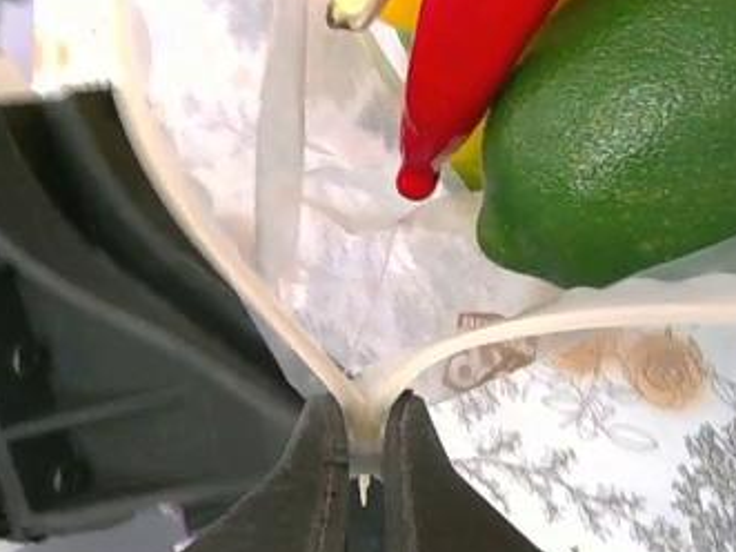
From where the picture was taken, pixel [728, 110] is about 13.7 cm away.
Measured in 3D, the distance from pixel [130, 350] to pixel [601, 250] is 9.4 cm.
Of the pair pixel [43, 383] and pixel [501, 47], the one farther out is pixel [43, 383].
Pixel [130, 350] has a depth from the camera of 17.7 cm.
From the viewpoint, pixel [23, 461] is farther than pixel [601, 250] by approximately 3.5 cm.
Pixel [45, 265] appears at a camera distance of 17.3 cm.
